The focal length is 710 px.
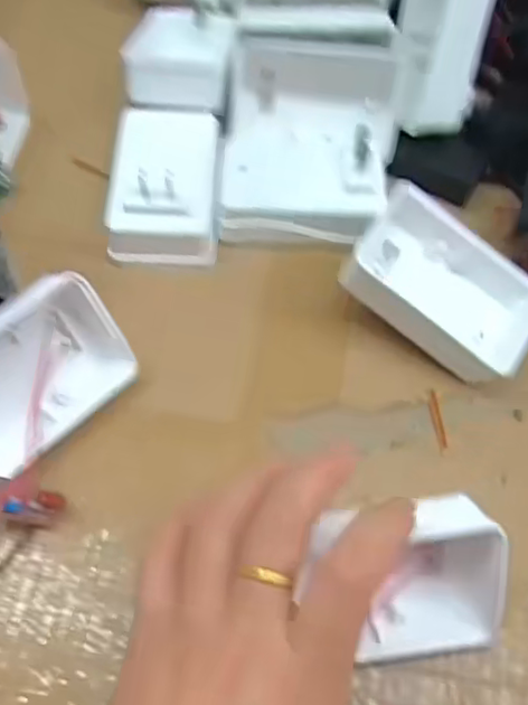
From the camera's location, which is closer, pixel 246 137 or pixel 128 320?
pixel 128 320

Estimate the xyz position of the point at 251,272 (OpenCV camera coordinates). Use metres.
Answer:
(-0.007, -0.041, 0.371)

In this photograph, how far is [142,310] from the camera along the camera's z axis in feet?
1.165

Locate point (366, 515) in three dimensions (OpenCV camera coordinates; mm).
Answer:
(31, 50, 216)

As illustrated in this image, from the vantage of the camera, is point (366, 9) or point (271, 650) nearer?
point (271, 650)

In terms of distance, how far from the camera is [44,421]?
301mm

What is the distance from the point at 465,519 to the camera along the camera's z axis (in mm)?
254

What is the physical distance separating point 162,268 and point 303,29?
0.498ft

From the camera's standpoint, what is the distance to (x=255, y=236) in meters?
0.377

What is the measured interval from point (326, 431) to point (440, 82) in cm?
19.5

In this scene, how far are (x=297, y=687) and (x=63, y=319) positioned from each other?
20.1 cm

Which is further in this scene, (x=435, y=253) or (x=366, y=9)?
(x=366, y=9)

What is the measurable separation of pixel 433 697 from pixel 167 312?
0.211 m

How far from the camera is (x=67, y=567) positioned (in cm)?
28.6

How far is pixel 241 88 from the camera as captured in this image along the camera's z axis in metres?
0.398

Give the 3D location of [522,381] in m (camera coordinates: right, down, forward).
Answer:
(0.124, 0.014, 0.342)

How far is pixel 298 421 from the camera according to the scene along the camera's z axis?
32.6 centimetres

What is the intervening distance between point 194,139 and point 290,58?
0.233ft

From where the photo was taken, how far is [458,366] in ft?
1.083

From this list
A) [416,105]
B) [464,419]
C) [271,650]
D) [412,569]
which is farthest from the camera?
[416,105]

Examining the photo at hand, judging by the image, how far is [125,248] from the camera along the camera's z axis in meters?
0.358

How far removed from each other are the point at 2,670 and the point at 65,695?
0.087 ft

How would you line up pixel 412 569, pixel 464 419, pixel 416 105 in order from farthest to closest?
pixel 416 105 > pixel 464 419 > pixel 412 569
